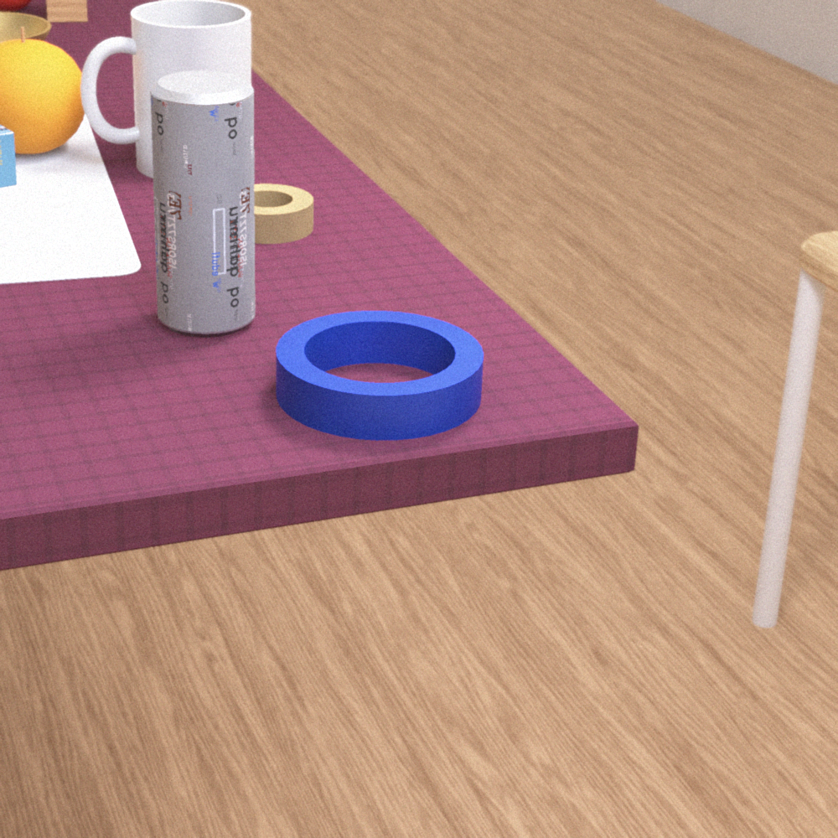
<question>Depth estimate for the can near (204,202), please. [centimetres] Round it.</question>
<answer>91 cm or so.</answer>
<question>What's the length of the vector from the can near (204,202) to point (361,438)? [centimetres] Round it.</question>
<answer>16 cm</answer>
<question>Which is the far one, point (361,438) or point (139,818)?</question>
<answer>Point (139,818), it's more distant.</answer>
